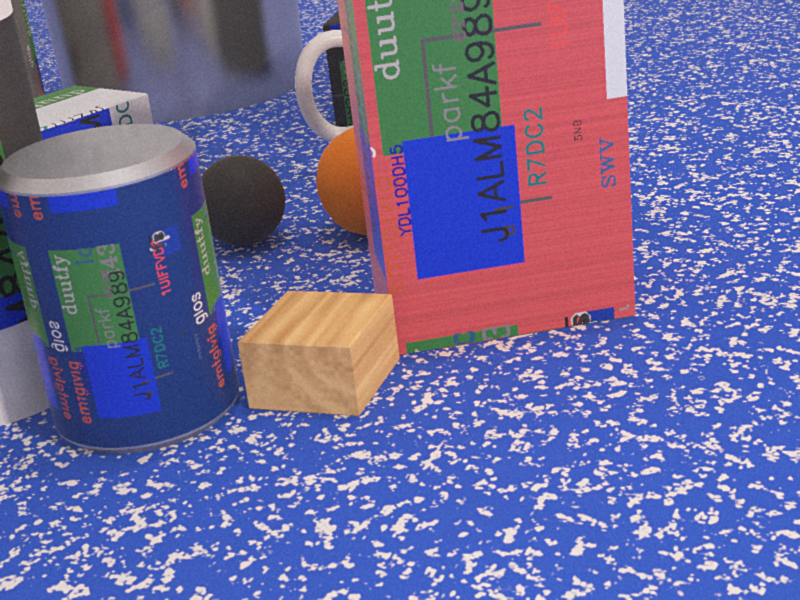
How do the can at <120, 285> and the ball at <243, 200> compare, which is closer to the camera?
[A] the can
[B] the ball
[A]
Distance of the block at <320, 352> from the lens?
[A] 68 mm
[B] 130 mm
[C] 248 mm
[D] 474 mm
[D]
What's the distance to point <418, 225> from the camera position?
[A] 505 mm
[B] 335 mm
[A]
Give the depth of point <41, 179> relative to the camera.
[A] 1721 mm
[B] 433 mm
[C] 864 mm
[B]
